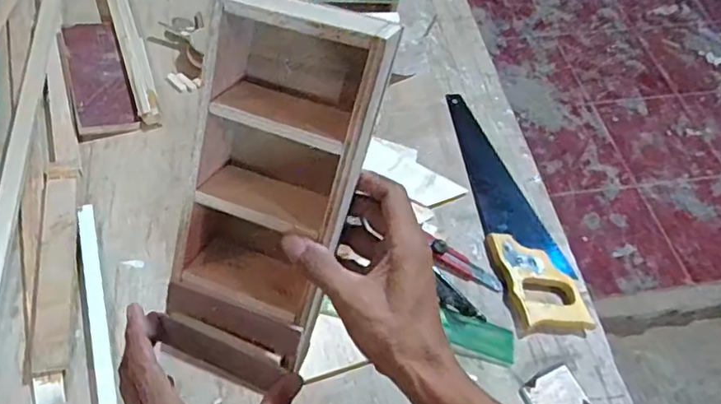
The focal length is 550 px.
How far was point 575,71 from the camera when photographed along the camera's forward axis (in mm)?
1960

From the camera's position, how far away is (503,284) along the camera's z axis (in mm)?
814

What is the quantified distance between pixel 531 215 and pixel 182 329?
609mm

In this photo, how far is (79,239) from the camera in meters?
0.702

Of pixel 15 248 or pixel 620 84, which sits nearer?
pixel 15 248

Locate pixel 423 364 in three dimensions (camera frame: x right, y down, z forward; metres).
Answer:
(0.037, 0.100, 0.359)

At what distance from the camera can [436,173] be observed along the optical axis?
0.890 meters

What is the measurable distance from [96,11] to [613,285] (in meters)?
1.392

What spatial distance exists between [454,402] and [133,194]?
590 mm

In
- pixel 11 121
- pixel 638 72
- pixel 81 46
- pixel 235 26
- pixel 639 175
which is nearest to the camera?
pixel 235 26

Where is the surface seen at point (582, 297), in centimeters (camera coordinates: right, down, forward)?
(29.5, 12.8, 81.5)

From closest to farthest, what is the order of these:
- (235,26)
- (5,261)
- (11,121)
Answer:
(235,26) < (5,261) < (11,121)

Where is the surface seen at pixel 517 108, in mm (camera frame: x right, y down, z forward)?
(486, -300, 1824)

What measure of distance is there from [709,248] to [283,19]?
5.521 ft

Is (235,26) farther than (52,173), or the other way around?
(52,173)

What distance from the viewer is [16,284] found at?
0.668 m

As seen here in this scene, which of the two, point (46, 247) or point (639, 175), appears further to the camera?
point (639, 175)

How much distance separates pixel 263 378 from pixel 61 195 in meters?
0.487

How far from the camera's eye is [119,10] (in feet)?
2.936

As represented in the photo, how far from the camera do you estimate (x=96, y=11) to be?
3.037ft

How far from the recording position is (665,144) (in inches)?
72.50

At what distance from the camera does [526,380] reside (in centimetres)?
75.8

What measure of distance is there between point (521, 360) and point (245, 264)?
1.558 feet
